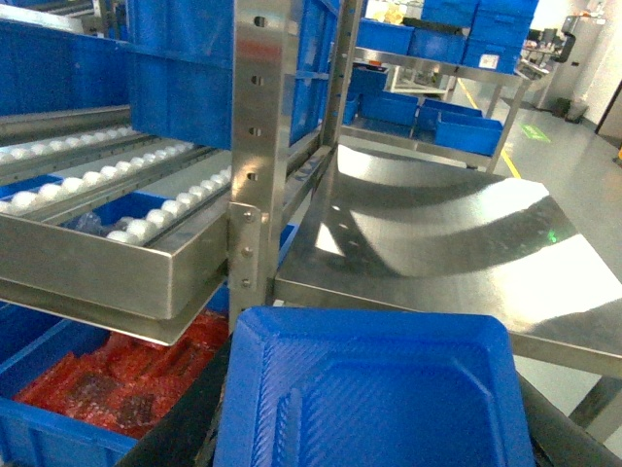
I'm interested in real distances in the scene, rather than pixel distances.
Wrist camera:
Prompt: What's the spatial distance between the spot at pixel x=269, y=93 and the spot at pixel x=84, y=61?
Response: approximately 705 millimeters

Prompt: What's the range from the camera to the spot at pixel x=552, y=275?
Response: approximately 648 millimeters

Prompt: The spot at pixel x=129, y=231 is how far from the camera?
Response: approximately 421 millimeters

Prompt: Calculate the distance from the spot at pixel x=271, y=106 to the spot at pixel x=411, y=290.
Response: approximately 322 millimeters

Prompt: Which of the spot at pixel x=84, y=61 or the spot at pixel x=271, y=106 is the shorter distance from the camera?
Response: the spot at pixel x=271, y=106

